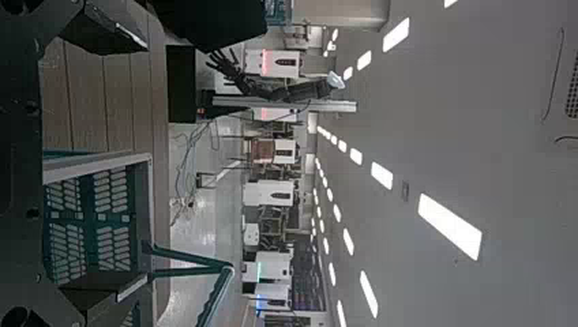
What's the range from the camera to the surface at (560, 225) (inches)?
72.0 inches
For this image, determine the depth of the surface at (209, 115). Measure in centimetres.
242.8 centimetres
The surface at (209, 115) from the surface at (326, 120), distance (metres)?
6.175 metres
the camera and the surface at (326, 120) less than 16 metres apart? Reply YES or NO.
YES
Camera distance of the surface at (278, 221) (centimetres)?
834.8 centimetres
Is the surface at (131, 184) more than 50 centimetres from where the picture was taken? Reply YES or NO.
NO
